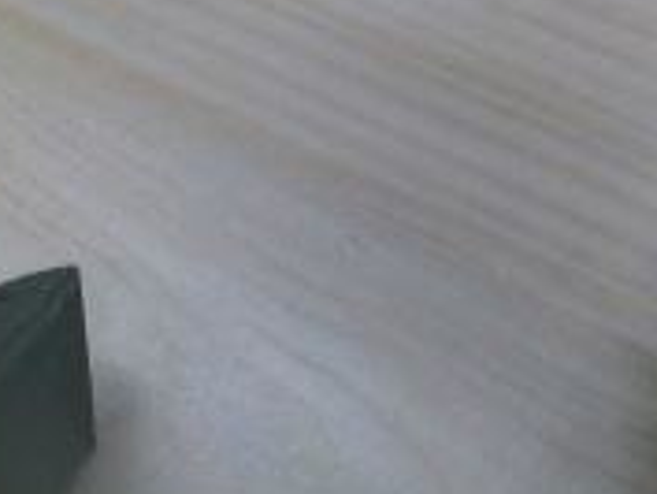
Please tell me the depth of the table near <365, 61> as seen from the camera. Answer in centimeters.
It's roughly 13.5 centimeters from the lens.
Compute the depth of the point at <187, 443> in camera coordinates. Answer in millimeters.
I'd say 102 millimeters.
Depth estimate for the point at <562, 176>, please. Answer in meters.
About 0.123 meters.
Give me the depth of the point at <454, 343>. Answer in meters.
I'd say 0.109 meters.
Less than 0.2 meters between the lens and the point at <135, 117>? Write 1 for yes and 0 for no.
1
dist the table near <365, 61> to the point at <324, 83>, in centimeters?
Best guess: 0.8 centimeters.
